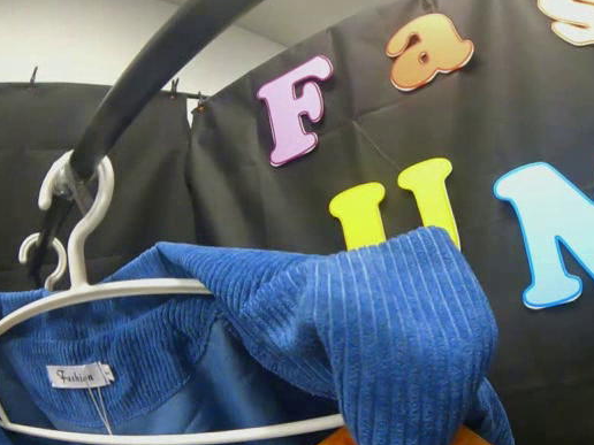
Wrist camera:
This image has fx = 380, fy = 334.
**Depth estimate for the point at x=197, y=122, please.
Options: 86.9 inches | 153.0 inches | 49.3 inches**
49.3 inches

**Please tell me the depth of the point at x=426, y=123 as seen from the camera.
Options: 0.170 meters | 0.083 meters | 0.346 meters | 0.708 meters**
0.708 meters

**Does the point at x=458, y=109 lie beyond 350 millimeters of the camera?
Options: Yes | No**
Yes

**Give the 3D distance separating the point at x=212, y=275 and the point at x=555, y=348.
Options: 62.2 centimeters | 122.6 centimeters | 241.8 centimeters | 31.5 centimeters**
62.2 centimeters

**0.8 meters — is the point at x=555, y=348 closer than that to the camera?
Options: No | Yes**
Yes

